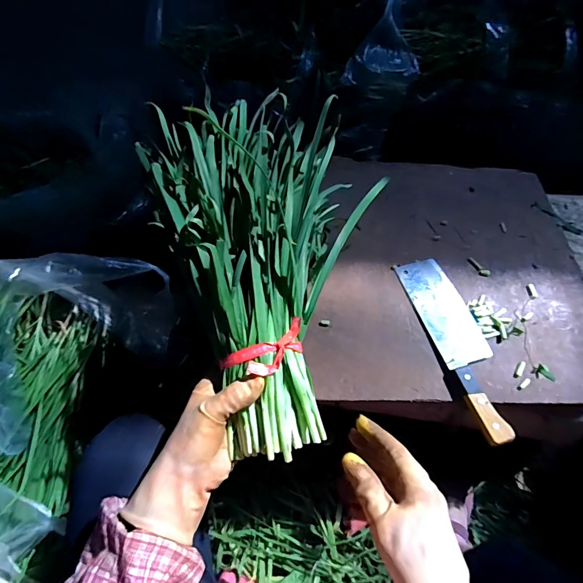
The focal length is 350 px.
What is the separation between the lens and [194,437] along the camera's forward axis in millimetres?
316

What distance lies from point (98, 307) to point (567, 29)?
1039 mm

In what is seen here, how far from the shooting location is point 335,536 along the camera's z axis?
624 mm

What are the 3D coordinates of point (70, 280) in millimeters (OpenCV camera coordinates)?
(-388, -19, 622)

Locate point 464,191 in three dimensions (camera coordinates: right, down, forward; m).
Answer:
(0.307, -0.178, 0.631)

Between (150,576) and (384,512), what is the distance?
0.198 metres

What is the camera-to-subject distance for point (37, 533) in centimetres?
52.2

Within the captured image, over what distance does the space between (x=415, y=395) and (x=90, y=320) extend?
57.0 centimetres

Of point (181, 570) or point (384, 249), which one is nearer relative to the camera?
point (181, 570)

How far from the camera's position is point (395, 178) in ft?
2.140

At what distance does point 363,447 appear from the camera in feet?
1.254

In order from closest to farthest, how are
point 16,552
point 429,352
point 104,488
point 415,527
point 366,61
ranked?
point 415,527, point 104,488, point 429,352, point 16,552, point 366,61

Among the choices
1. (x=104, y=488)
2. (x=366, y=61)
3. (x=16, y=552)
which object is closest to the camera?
(x=104, y=488)

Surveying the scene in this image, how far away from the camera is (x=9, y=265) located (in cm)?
61.6

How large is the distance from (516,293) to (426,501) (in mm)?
368

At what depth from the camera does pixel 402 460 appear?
0.326 metres

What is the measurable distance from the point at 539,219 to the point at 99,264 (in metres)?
0.763

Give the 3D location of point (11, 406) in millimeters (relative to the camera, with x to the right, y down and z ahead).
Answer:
(-468, 192, 593)

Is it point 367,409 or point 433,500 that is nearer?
point 433,500

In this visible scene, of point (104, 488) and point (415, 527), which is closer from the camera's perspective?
point (415, 527)

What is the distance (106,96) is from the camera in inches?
30.55

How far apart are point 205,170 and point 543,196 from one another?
0.581 metres

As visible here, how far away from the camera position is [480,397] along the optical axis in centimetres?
44.6
